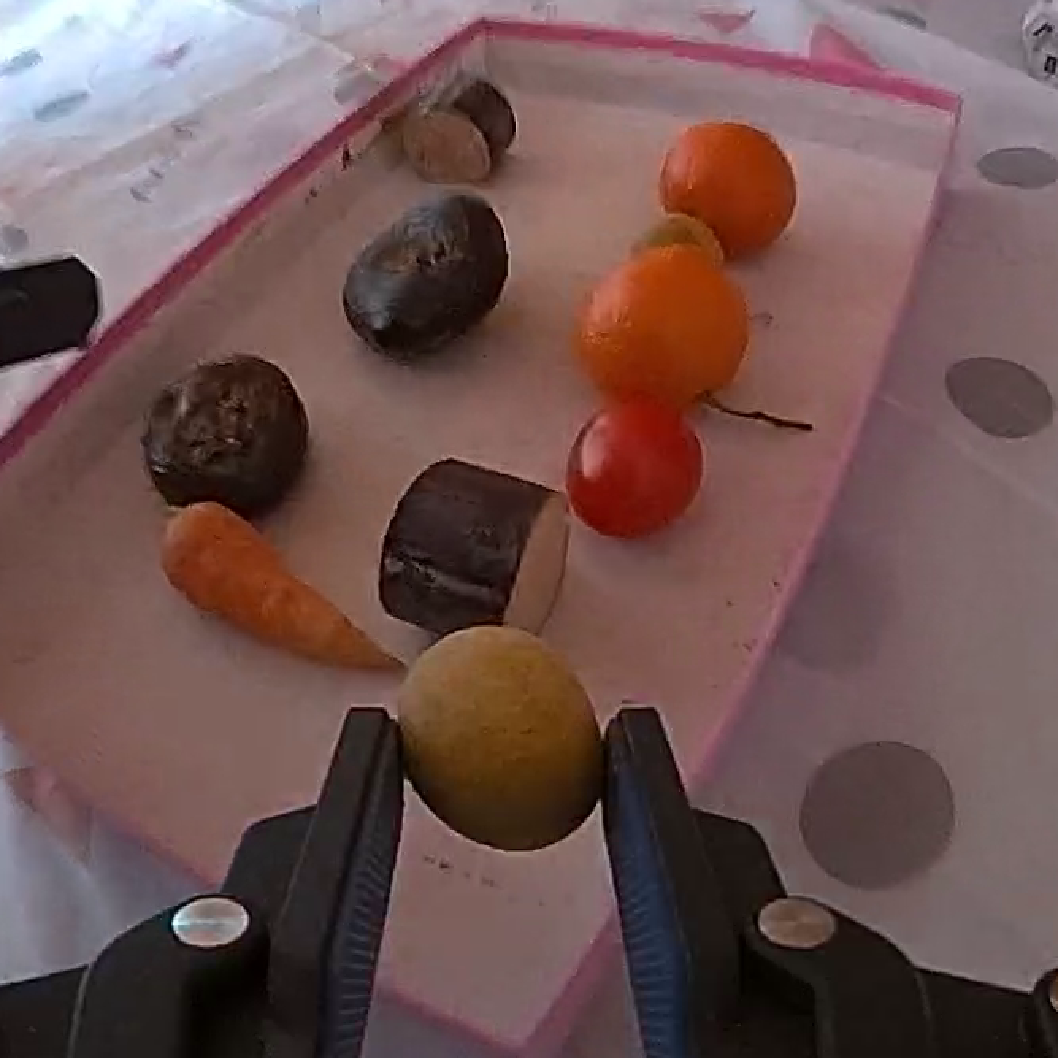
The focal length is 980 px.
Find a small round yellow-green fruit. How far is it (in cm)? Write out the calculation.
Pixel: (498, 719)
Edges: (483, 627), (519, 850)
Size in pixels = √((519 - 483)² + (850 - 627)²) = 226 px
True size ≈ 2.8 cm
Depth = focal length · true size / size in pixels = 980 · 2.8 / 226 = 12.1 cm
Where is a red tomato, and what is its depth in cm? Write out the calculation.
Pixel: (640, 462)
Edges: (634, 398), (634, 535)
Size in pixels = 535 - 398 = 137 px
True size ≈ 2.9 cm
Depth = focal length · true size / size in pixels = 980 · 2.9 / 137 = 20.7 cm
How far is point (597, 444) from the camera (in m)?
0.209
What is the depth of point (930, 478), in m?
0.218
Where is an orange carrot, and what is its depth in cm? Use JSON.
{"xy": [216, 555], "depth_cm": 20.6}
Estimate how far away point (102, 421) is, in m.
0.255
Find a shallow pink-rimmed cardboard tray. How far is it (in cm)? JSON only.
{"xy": [30, 590], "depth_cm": 23.0}
